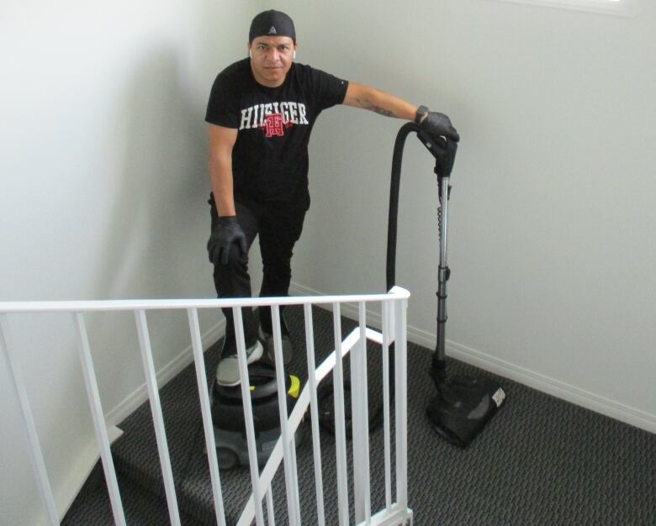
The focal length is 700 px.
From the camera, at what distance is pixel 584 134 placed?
2.22m

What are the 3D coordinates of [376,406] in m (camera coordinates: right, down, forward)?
(0.19, 0.55, 2.69)

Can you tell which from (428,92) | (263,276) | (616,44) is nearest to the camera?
(616,44)

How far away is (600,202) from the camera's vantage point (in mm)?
2297

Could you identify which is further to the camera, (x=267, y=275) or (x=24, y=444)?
(x=267, y=275)

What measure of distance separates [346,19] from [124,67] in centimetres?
82

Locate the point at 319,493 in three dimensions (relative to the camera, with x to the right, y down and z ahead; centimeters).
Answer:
(-2, 58, 176)

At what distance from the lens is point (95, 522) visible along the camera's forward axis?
7.91 ft

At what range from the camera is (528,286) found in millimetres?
2604

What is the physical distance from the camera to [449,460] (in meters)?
2.49

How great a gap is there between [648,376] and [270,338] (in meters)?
1.41

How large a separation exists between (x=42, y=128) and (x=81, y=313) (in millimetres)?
936

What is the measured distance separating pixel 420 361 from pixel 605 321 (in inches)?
30.8

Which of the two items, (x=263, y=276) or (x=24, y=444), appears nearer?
(x=24, y=444)

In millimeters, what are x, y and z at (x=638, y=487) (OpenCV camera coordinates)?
(1054, 763, 2361)

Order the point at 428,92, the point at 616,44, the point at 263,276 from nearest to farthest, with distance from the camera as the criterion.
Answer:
the point at 616,44 < the point at 428,92 < the point at 263,276

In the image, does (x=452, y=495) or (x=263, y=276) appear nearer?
(x=452, y=495)

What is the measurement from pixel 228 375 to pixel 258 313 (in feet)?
1.54

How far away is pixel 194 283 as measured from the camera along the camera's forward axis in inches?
111

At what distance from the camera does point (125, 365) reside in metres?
2.64

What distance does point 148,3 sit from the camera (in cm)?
223

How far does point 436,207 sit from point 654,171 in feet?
2.59

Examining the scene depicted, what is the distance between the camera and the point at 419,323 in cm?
300
